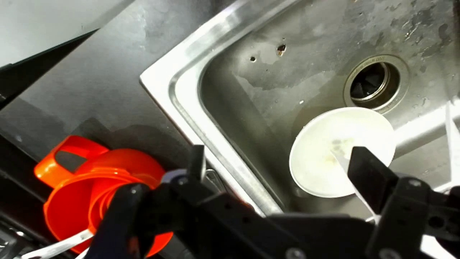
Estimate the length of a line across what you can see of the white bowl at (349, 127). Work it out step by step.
True span ≈ 17.5 cm
Edges: (297, 184), (383, 116)
Apparent span = sqrt((383 - 297)^2 + (184 - 116)^2) = 110 px
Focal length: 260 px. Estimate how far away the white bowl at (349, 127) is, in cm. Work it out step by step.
Distance = focal length * true span / apparent span = 260 * 17.5 / 110 = 41.4 cm
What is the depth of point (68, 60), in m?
0.289
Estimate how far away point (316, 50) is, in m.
0.426
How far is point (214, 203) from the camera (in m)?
0.093
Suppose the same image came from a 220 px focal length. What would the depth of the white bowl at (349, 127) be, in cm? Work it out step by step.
Distance = focal length * true span / apparent span = 220 * 17.5 / 110 = 35.0 cm
